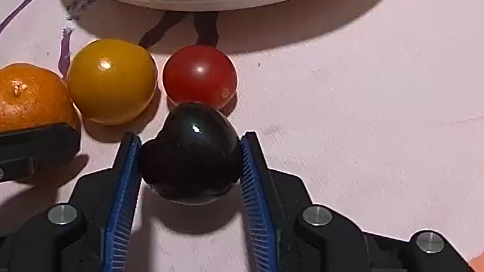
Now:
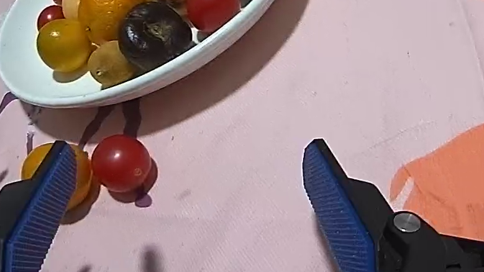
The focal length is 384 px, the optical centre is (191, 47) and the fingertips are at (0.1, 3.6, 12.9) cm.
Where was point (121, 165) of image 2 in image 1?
[206, 81]
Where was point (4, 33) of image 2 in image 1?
out of view
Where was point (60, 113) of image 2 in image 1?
[113, 12]
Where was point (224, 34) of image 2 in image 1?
out of view
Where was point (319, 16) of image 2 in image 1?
out of view
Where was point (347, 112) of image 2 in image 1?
[447, 81]
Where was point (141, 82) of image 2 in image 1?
out of view
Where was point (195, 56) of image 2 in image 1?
out of view
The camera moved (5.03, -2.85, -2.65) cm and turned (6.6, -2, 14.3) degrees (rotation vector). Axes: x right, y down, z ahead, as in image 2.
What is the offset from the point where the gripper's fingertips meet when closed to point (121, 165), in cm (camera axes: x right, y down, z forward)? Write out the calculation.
Match in image 1: (206, 81)
Lens distortion: small
Corrected for the turn = (206, 81) rotated by (-6.6, 2, -14.3) degrees = (233, 119)
Parallax in x = 233 − 121 = 112 px
Pixels from centre = 233 − 191 = 42 px
Depth = (focal length × move right − pixels from centre × move ahead) ÷ parallax = (384 × 5.03 − 42 × (-2.65)) ÷ 112 = (1931.52 − (-111.3)) ÷ 112 = 2042.82 ÷ 112 = 18.2 cm
Right of the camera ≈ -3.5 cm
Down from the camera ≈ 5.9 cm
From the fingertips = (right, down, depth) − fingertips = (-3.5, 5.9, 18.2) − (0.1, 3.6, 12.9) = (-3.6, 2.3, 5.3) cm
Would closing now pinch that exact spot? no
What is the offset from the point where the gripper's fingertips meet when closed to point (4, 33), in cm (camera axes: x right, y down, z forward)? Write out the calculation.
Match in image 1: out of view, so can't triangulate
Estimated depth ≈ 29.4 cm
Right of the camera ≈ -15.7 cm
Down from the camera ≈ -1.2 cm
From the fingertips = (right, down, depth) − fingertips = (-15.7, -1.2, 29.4) − (0.1, 3.6, 12.9) = (-15.8, -4.8, 16.5) cm
Would closing now pinch that exact spot? no
